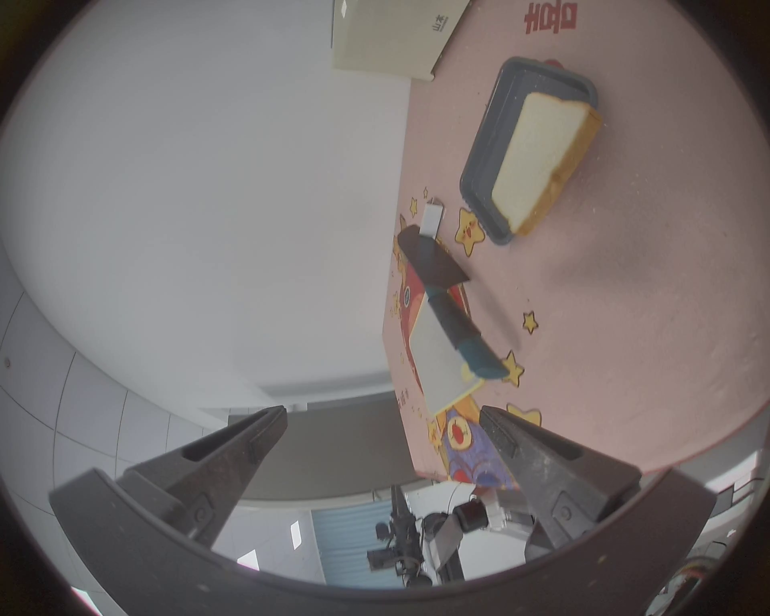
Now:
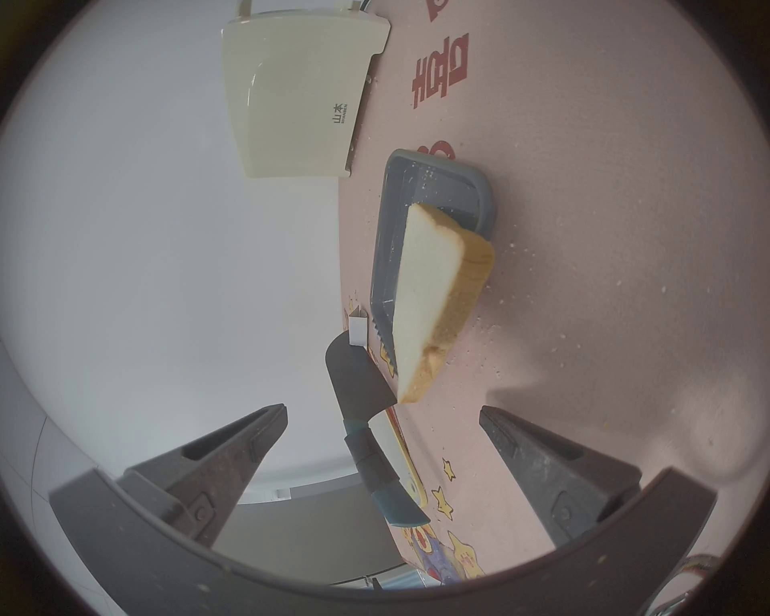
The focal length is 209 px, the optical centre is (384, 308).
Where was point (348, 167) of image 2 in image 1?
[433, 72]
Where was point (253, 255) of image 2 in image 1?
[316, 152]
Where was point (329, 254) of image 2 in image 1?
[391, 158]
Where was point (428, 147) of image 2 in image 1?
[541, 61]
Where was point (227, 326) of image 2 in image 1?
[278, 226]
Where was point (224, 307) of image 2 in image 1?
[278, 205]
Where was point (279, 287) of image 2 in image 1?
[337, 187]
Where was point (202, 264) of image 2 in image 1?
[260, 159]
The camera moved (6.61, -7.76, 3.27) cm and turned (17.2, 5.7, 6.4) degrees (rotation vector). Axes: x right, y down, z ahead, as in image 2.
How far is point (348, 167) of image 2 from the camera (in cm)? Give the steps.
Same point in image 1: (433, 72)
Lens distortion: too large to triangulate
Depth: about 27.7 cm
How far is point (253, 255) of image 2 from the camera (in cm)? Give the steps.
Same point in image 1: (316, 152)
Lens distortion: too large to triangulate
Depth: about 39.8 cm
